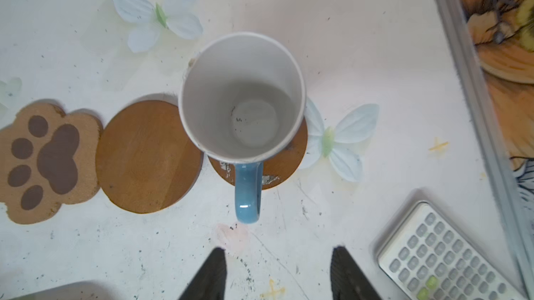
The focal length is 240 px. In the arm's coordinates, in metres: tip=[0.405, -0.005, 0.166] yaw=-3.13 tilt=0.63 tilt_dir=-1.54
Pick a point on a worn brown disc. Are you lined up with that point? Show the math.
Worn brown disc: pixel (276, 166)
Going straight down, the gripper lands at: (277, 200)
Gap right in the picture ≈ 0.000 m
Gap up in the picture ≈ 0.033 m
Picture right, in the arm's axes = (cos(yaw), sin(yaw)) = (cos(-3.13), sin(-3.13)) = (-1.000, -0.012)
Picture up, in the arm's axes = (-sin(yaw), cos(yaw)) = (0.012, -1.000)
Move = gap right * picture right + gap up * picture up = 0.000 * (-1.000, -0.012) + 0.033 * (0.012, -1.000) = (0.000, -0.033) m
New position = tip + move = (0.405, -0.005) + (0.000, -0.033) = (0.405, -0.038) m
Length of the move = sqrt(0.000^2 + (-0.033)^2) = 0.033 m
Lined up (within 0.02 m)? 0.033 >= 0.02, so no
